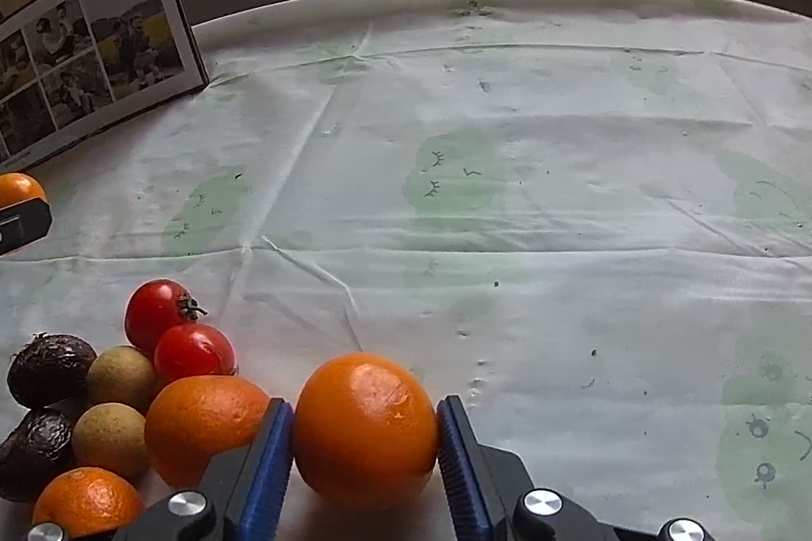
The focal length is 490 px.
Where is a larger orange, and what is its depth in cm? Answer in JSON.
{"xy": [367, 434], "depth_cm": 10.6}
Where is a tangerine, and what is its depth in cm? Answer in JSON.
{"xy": [85, 502], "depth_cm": 11.1}
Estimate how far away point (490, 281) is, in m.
0.168
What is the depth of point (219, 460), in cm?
9.4
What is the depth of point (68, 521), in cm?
10.6
